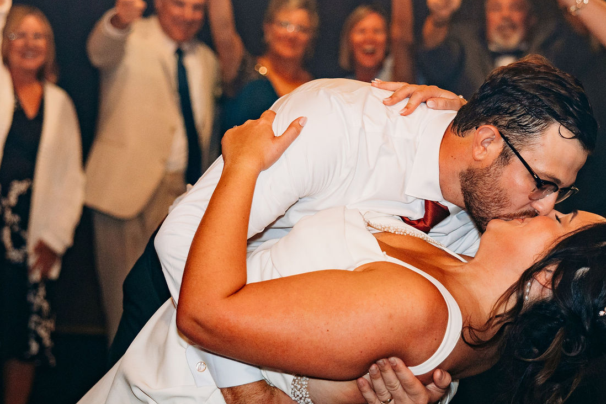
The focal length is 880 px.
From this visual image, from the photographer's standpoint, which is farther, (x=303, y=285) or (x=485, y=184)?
(x=485, y=184)

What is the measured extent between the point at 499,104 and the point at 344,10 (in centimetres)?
173

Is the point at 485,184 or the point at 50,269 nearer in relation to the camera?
the point at 485,184

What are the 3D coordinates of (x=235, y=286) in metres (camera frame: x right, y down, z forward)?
(-0.10, 0.13, 1.35)

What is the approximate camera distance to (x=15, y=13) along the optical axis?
329cm

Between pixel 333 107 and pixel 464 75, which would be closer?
pixel 333 107

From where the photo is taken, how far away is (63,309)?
3.37m

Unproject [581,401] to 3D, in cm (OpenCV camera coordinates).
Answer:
(107, 77, 331)

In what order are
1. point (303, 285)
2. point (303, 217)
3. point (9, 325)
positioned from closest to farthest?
point (303, 285)
point (303, 217)
point (9, 325)

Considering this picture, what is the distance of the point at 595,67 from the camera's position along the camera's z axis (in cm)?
325

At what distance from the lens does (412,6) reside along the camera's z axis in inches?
131

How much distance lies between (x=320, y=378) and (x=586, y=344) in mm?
484

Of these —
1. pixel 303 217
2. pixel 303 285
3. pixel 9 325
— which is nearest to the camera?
pixel 303 285

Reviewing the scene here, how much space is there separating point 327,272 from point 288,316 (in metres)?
0.10

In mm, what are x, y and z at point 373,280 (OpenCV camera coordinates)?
(109, 120, 1346)

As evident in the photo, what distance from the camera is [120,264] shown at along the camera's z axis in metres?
3.41

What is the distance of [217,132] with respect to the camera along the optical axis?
3.38 metres

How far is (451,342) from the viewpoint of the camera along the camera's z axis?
1410 millimetres

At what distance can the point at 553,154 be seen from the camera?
1639 millimetres

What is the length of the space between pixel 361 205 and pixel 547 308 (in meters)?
0.44

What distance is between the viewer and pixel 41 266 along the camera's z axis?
3.32 metres

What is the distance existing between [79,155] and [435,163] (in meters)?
1.93

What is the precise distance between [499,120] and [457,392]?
1.92 metres
